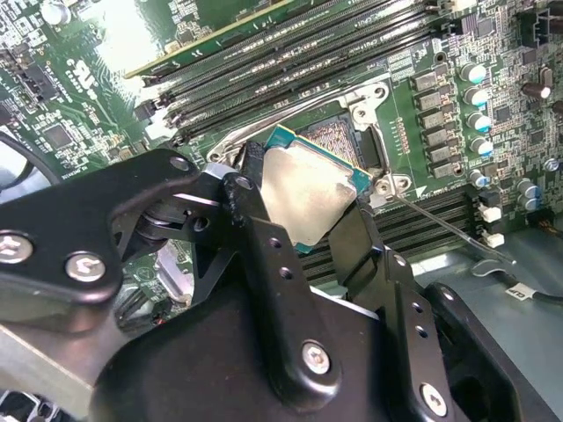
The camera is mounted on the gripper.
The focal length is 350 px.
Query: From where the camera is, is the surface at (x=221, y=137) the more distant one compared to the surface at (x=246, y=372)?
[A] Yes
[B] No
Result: [A]
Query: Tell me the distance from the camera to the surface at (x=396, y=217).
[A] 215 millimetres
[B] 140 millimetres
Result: [A]
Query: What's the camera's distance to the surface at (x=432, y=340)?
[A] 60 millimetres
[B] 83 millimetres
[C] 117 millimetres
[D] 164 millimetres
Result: [B]
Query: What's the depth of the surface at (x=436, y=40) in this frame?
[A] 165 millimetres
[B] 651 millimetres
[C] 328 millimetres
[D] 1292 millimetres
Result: [A]
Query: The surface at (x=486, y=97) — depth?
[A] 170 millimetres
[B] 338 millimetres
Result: [A]
